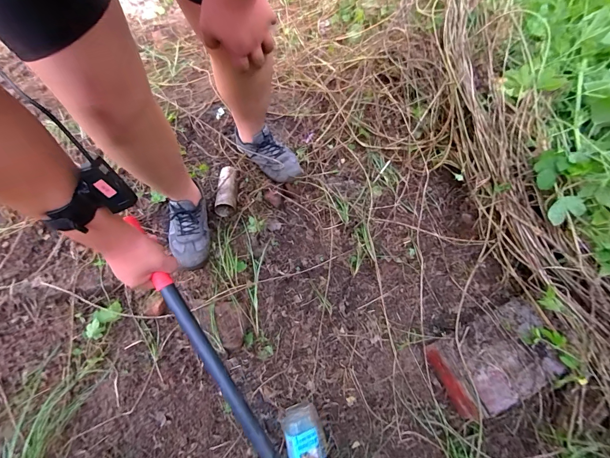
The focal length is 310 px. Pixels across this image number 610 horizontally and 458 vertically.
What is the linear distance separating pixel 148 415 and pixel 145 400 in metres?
0.032

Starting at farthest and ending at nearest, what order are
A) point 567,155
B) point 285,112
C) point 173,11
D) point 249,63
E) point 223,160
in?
point 173,11 > point 285,112 > point 223,160 > point 567,155 > point 249,63

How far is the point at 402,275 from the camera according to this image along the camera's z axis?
0.800 metres

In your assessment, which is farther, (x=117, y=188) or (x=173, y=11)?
(x=173, y=11)

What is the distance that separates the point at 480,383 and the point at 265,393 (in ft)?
1.478

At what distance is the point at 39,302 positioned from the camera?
0.754 meters

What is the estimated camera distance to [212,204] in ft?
2.915

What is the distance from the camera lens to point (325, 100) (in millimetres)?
1023

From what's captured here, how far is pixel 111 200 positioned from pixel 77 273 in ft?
1.712

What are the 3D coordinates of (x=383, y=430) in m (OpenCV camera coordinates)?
(0.170, 0.436, 0.666)

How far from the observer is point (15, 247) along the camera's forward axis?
812mm

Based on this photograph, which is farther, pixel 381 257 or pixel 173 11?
pixel 173 11

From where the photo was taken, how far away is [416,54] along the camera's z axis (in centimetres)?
85.9

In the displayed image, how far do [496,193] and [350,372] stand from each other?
1.761 ft

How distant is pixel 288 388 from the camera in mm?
707

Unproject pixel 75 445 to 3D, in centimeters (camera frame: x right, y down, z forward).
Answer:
(-47.0, 44.3, 62.9)

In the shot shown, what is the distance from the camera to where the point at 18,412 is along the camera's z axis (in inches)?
25.97

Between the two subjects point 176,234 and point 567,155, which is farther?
point 176,234

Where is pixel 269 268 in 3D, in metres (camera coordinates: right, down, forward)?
(-0.093, 0.103, 0.805)

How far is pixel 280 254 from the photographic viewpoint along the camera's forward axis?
825 millimetres

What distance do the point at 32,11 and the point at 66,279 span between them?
628 mm

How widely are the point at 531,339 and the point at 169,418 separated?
784 millimetres

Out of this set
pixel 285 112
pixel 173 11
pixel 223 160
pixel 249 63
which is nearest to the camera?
pixel 249 63
